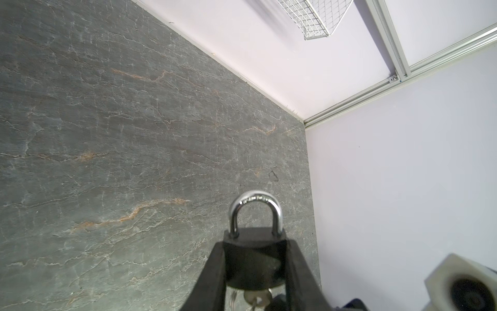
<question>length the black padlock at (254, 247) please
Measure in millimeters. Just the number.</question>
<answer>47</answer>
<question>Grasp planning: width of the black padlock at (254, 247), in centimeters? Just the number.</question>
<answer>3.1</answer>
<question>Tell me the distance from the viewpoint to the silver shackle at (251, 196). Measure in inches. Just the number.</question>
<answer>3.2</answer>
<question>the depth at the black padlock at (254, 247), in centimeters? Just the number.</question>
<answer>8.3</answer>
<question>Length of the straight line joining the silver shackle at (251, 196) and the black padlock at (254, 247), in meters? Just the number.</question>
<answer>0.023</answer>
